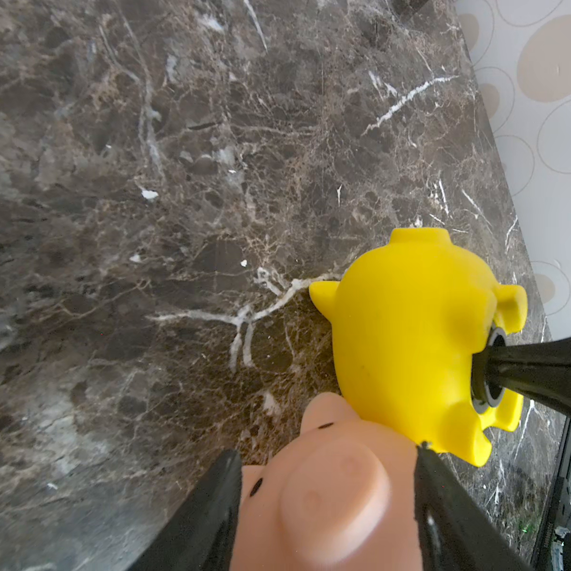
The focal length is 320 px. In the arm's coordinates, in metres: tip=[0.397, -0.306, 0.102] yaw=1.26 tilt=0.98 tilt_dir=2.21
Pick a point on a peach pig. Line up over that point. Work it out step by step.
Peach pig: at (334, 500)
Where the gripper would land: (211, 432)
Error right in the picture ≈ 0.009 m
Error up in the picture ≈ -0.012 m
Picture right, in the arm's axes = (cos(yaw), sin(yaw)) = (cos(1.26), sin(1.26)) = (0.306, 0.952)
Picture up, in the arm's axes = (-sin(yaw), cos(yaw)) = (-0.952, 0.306)
Move = error right * picture right + error up * picture up = 0.009 * (0.306, 0.952) + (-0.012) * (-0.952, 0.306) = (0.014, 0.005) m
Target = tip + move = (0.397, -0.306) + (0.014, 0.005) = (0.411, -0.301) m
Distance to move = sqrt(0.014^2 + 0.005^2) = 0.015 m
Lined up to begin with (within 0.02 m)? 0.015 < 0.02, so yes
